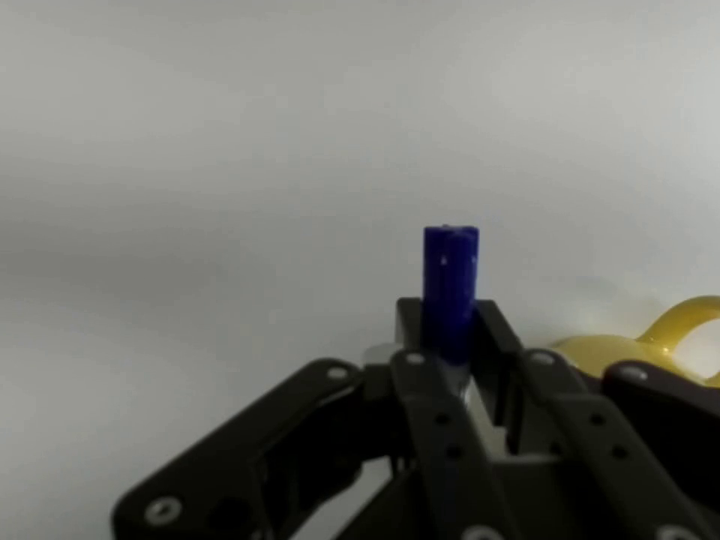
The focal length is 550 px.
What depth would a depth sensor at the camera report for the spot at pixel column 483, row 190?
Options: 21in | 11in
11in
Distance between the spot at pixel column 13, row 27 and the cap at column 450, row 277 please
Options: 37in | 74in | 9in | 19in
9in
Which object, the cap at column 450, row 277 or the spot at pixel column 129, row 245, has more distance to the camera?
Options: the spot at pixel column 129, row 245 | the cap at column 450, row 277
the spot at pixel column 129, row 245
